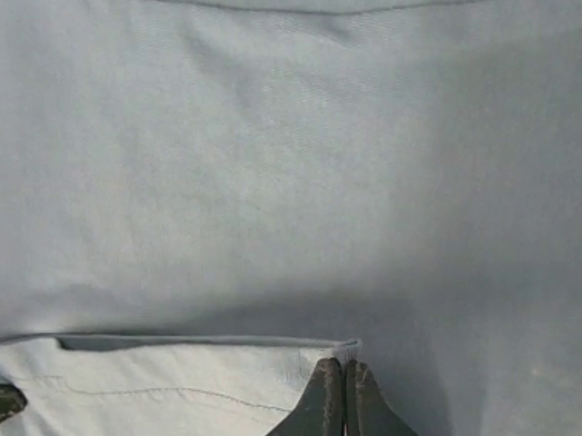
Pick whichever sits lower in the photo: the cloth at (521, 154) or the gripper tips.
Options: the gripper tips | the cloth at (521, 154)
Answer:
the gripper tips
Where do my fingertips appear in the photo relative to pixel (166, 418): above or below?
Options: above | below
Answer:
above
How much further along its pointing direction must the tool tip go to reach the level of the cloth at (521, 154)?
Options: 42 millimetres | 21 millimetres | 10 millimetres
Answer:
42 millimetres
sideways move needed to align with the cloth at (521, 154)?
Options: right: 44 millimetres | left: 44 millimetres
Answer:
right: 44 millimetres
